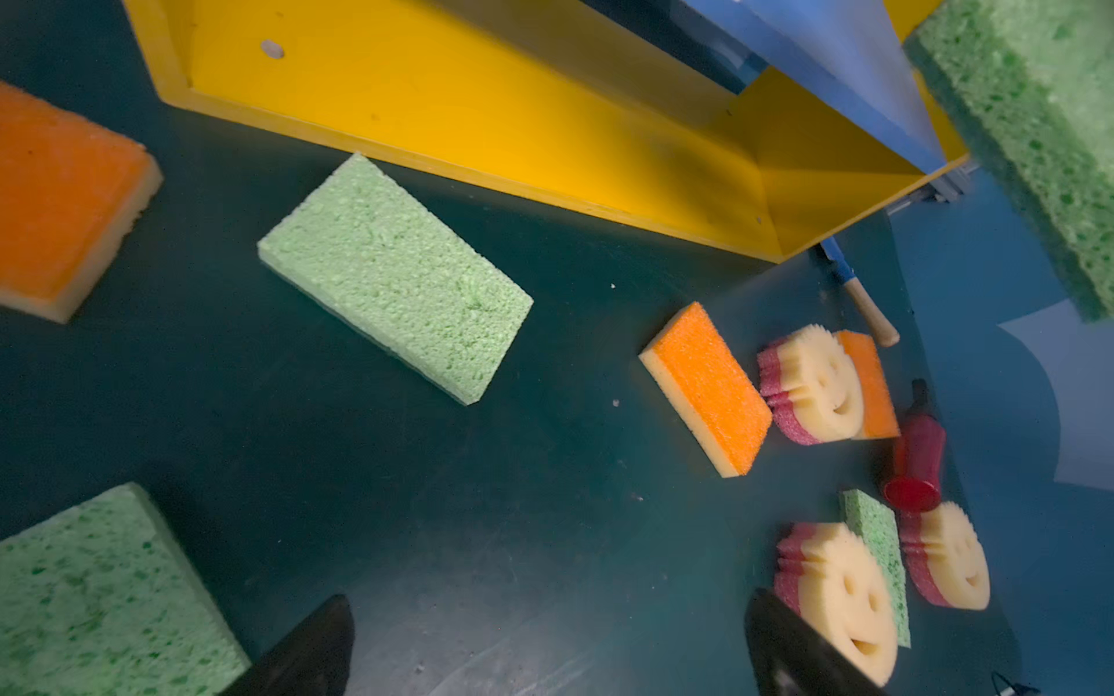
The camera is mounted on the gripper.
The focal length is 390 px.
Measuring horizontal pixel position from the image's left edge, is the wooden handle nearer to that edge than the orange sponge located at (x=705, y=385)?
no
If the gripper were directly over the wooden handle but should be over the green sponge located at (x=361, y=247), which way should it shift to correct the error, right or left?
left
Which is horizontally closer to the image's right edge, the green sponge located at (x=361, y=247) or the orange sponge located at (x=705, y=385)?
the orange sponge
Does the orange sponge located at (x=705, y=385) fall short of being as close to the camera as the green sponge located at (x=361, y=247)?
yes
